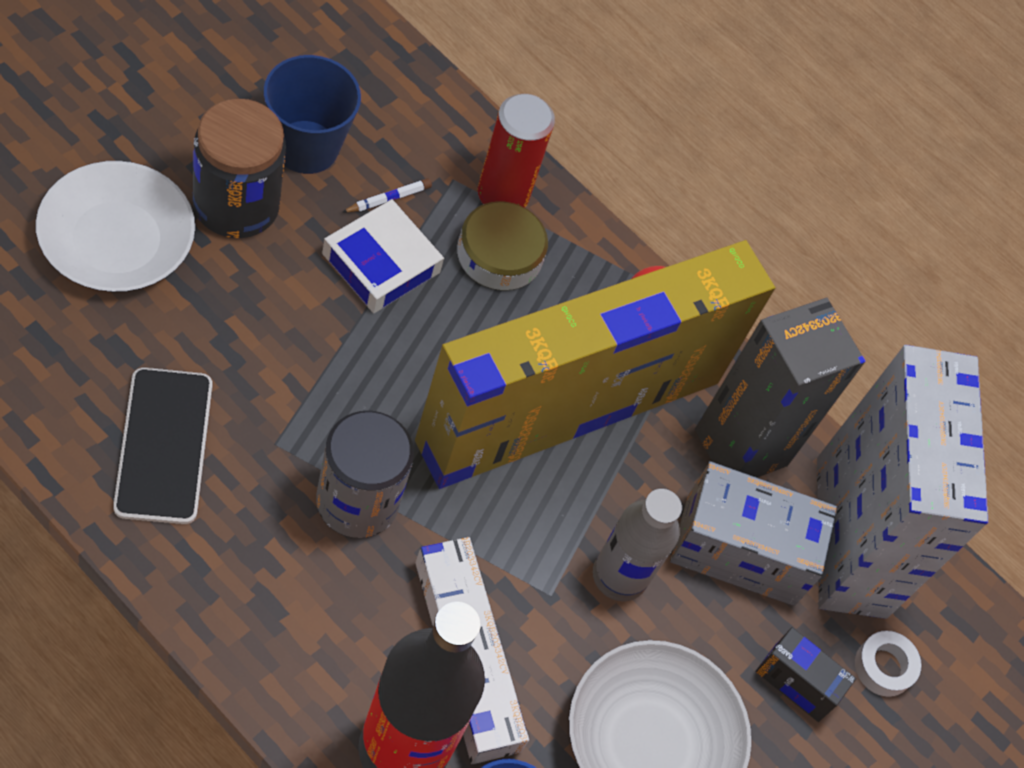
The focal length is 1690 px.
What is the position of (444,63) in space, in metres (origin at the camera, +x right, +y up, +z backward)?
(-0.070, 0.333, -1.758)

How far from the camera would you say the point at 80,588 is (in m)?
2.104

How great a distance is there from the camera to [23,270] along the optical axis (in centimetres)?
155.7

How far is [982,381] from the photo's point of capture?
2.496 metres

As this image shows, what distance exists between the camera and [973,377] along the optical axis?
141.8 cm

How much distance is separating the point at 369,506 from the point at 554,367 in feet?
0.645

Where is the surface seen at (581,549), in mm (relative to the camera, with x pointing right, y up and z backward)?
(63, -149, -1524)

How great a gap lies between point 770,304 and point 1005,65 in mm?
677

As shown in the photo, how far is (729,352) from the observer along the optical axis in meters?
1.567

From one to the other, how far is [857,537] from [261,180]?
619mm

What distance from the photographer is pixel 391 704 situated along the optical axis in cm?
123.6

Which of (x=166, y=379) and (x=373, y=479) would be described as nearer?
(x=373, y=479)

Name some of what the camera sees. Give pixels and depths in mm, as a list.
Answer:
- bottle [638, 546]: 1412 mm
- box [382, 256]: 1599 mm

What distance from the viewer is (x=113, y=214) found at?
5.240 ft

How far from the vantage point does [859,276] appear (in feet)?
8.356

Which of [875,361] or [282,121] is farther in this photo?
[875,361]

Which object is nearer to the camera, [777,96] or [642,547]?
[642,547]

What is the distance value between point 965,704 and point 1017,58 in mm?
1602
